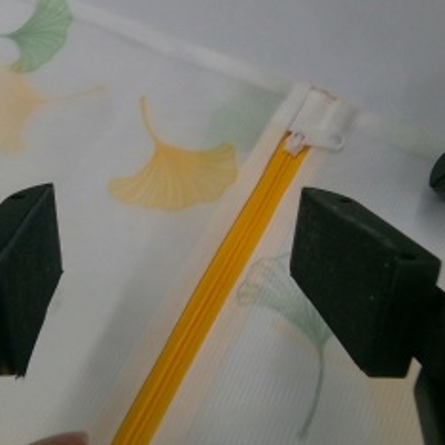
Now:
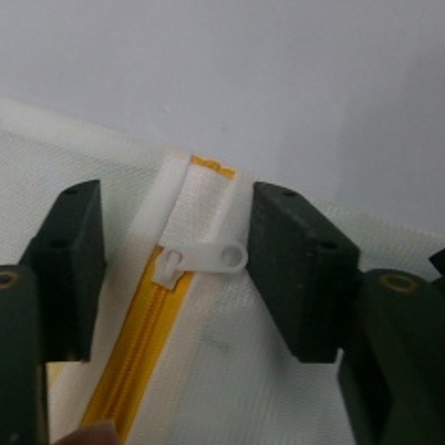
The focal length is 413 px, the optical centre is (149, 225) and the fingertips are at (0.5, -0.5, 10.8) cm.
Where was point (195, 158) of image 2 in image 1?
[314, 86]
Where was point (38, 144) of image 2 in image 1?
[211, 73]
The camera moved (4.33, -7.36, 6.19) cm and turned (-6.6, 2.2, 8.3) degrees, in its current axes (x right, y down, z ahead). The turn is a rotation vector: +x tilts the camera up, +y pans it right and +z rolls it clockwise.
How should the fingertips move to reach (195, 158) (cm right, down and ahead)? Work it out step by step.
In image 1: (314, 86)
Lens distortion: small
Without the rotation = (314, 86) rotated by (6.6, -2.2, -8.3) degrees = (278, 11)
Parallax in y = 11 - 158 = -147 px
Pixels from centre = 11 - 225 = -214 px
Depth = (focal length * move down - pixels from centre * move ahead) / parallax = (413 * (-7.36) - (-214) * 6.19) / (-147) = (-3039.68 - (-1324.66)) / (-147) = -1715.02 / (-147) = 11.7 cm
Right of the camera = (x - centre x) * depth / focal length = (195 - 149) * 11.7 / 413 = 1.3 cm
Down from the camera = (y - centre y) * depth / focal length = (158 - 225) * 11.7 / 413 = -1.9 cm
Offset = (right, down, depth) - fingertips = (1.3, -1.9, 11.7) - (0.5, -0.5, 10.8) = (0.8, -1.4, 0.9) cm
Between the fingers? maybe
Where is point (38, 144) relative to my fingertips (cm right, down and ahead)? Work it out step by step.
In image 1: (211, 73)
Lens distortion: small
Without the rotation = (211, 73) rotated by (6.6, -2.2, -8.3) degrees = (171, 11)
Parallax in x = 171 - 38 = 133 px
Pixels from centre = 171 - 149 = 22 px
Depth = (focal length * move right - pixels from centre * move ahead) / parallax = (413 * 4.33 - 22 * 6.19) / 133 = (1788.29 - 136.18) / 133 = 1652.11 / 133 = 12.4 cm
Right of the camera = (x - centre x) * depth / focal length = (38 - 149) * 12.4 / 413 = -3.3 cm
Down from the camera = (y - centre y) * depth / focal length = (144 - 225) * 12.4 / 413 = -2.4 cm
Offset = (right, down, depth) - fingertips = (-3.3, -2.4, 12.4) - (0.5, -0.5, 10.8) = (-3.8, -1.9, 1.6) cm
Between the fingers? no
